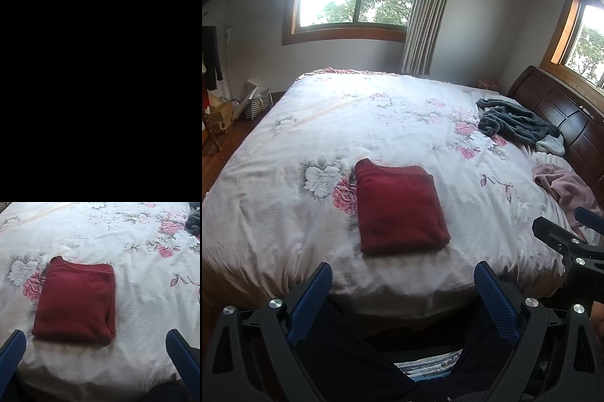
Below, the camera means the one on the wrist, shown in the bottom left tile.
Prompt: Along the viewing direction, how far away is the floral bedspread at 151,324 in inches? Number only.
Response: 19.3

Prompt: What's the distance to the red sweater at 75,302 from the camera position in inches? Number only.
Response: 19.4

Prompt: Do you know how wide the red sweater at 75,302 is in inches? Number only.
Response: 9.3

